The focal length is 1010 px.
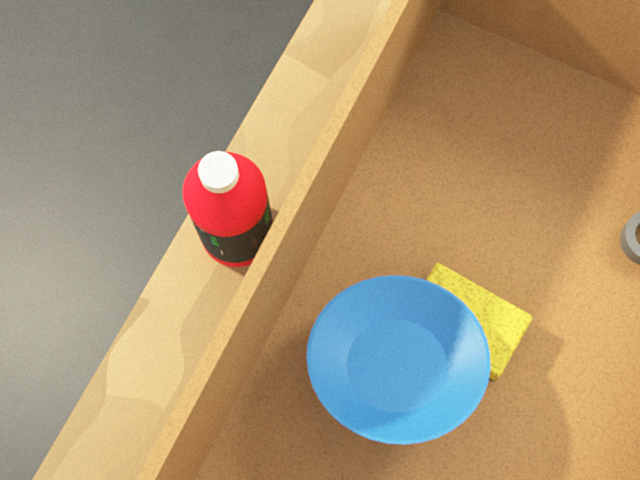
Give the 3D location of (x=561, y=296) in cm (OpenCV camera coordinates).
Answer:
(21.9, 5.1, 92.1)

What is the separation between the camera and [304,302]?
36.35 inches

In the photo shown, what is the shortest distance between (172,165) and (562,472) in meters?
1.093

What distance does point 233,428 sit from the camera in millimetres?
891

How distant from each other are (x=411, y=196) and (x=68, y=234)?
0.973 metres

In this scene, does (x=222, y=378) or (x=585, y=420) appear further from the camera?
(x=585, y=420)

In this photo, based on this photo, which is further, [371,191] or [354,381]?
[371,191]

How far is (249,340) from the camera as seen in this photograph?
32.62 inches

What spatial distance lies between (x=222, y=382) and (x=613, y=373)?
35.3cm

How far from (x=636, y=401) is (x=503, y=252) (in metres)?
0.176

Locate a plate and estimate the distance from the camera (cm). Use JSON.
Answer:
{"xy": [398, 359], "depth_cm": 86.3}

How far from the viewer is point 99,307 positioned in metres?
1.731

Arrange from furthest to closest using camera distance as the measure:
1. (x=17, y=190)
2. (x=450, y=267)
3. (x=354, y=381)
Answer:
(x=17, y=190) > (x=450, y=267) > (x=354, y=381)

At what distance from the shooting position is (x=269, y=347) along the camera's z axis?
91.2cm

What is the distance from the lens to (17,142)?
1.821 m

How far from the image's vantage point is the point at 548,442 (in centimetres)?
88.3

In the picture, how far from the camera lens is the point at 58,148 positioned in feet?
5.961

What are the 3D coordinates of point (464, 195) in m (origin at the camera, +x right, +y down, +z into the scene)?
(0.136, -0.042, 0.951)
